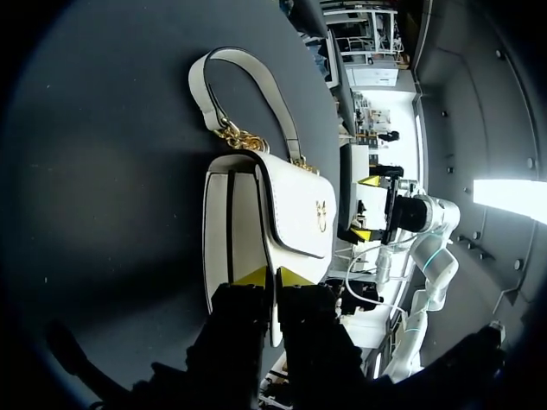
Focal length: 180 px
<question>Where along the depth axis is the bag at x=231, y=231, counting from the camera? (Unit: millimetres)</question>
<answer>118 mm.</answer>
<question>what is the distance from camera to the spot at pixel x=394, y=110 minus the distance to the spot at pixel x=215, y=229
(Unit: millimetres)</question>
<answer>3930 mm.</answer>
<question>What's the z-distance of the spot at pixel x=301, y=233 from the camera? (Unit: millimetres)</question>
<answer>128 mm.</answer>
